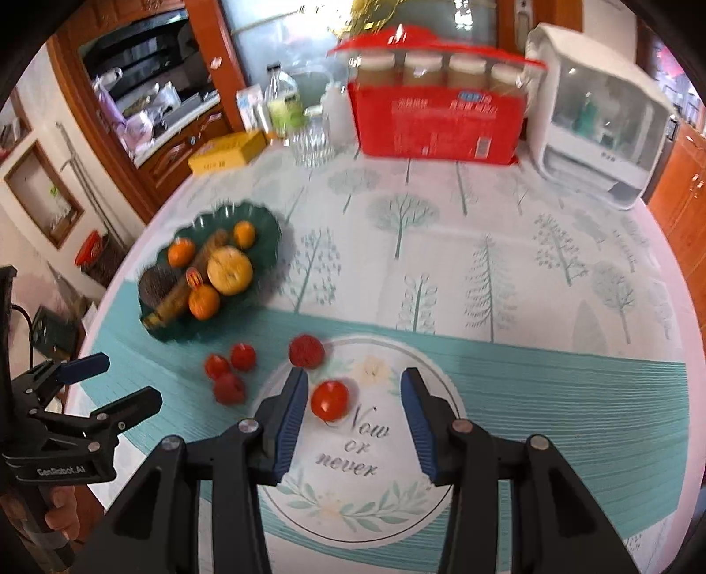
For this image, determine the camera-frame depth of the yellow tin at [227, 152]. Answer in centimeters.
47.1 cm
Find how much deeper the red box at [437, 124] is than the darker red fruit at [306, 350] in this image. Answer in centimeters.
10.2 cm
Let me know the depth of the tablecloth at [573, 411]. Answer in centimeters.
18.5 cm
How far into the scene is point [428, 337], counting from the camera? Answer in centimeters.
25.3 cm
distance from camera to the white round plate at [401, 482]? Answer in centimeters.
18.9 cm
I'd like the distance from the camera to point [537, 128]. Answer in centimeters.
31.3 cm
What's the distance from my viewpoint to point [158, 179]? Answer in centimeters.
102.3 cm
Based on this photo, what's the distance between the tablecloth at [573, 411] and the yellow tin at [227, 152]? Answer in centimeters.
71.7 cm
